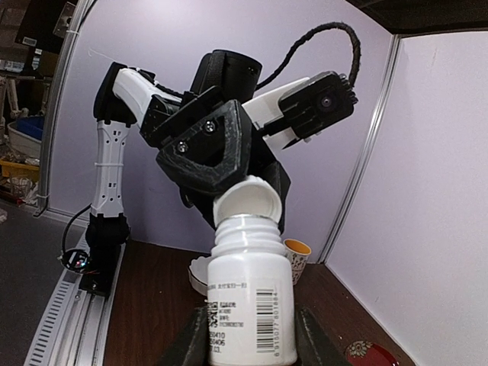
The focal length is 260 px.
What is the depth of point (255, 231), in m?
0.092
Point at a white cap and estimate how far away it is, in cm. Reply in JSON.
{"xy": [253, 197], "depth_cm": 10.8}
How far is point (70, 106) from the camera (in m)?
0.579
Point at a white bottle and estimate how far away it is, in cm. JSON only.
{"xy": [252, 316], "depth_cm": 7.3}
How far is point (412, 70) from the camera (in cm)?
73.7
